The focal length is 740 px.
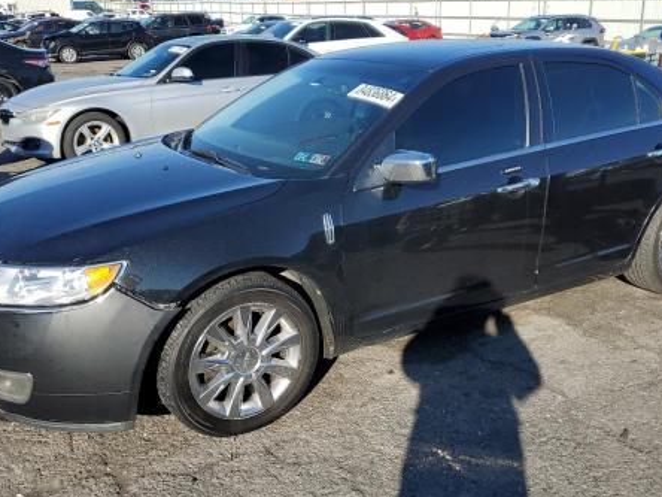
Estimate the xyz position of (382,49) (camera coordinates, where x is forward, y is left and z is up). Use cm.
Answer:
(449, -32, 122)

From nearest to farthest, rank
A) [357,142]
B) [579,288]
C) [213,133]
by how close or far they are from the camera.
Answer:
[357,142] → [213,133] → [579,288]

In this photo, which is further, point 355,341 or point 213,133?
point 213,133

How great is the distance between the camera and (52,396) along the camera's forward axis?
297 centimetres

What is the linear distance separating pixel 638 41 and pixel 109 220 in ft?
74.3

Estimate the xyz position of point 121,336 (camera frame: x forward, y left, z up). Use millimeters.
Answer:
(2955, 834, -350)

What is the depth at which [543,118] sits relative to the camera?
4099 millimetres

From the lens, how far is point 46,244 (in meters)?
3.03

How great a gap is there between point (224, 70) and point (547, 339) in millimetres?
6118

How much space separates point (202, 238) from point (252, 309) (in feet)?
1.30

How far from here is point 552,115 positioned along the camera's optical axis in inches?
163

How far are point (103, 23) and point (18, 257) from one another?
1056 inches

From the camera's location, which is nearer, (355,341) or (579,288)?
(355,341)

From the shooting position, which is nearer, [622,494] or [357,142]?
[622,494]

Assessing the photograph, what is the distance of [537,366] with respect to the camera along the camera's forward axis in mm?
3970

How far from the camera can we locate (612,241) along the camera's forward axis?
4462 mm

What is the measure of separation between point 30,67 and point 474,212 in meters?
12.2

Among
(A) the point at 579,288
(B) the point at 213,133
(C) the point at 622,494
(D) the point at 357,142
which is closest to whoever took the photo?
(C) the point at 622,494

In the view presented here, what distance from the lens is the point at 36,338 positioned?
2908mm

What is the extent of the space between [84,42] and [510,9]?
20.8 m

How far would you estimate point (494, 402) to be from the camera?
3.61 m

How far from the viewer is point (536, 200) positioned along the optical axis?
13.1 ft

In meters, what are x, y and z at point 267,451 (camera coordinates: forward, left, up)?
(3.25, 0.28, -0.89)
